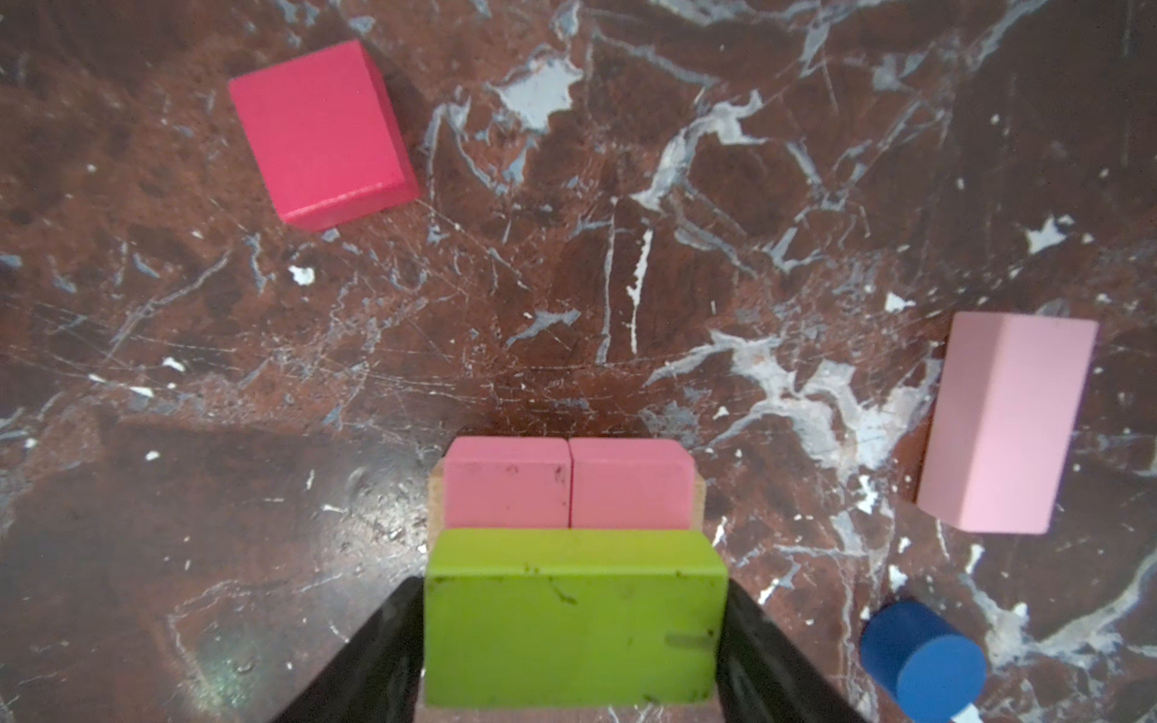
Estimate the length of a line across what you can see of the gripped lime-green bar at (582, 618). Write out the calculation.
Real size ≈ 5.9 cm
Edges: (425, 618), (722, 618)
Apparent size = 722 - 425 = 297 px
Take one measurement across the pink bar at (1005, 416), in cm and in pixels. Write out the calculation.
Real size ≈ 5.9 cm
Edges: (982, 531), (1026, 316)
Apparent size = √((1026 - 982)² + (531 - 316)²) = 219 px
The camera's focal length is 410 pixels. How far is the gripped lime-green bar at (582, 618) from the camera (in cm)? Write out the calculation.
Distance from the camera = focal length · real size / apparent size = 410 · 5.9 / 297 = 8.1 cm
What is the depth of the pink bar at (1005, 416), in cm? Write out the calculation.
Distance from the camera = focal length · real size / apparent size = 410 · 5.9 / 219 = 11.0 cm
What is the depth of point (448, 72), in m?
0.11
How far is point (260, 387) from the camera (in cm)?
11.4
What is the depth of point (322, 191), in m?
0.09
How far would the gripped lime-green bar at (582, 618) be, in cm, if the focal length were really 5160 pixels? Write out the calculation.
Distance from the camera = focal length · real size / apparent size = 5160 · 5.9 / 297 = 102.5 cm
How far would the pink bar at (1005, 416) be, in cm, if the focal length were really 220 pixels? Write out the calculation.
Distance from the camera = focal length · real size / apparent size = 220 · 5.9 / 219 = 5.9 cm
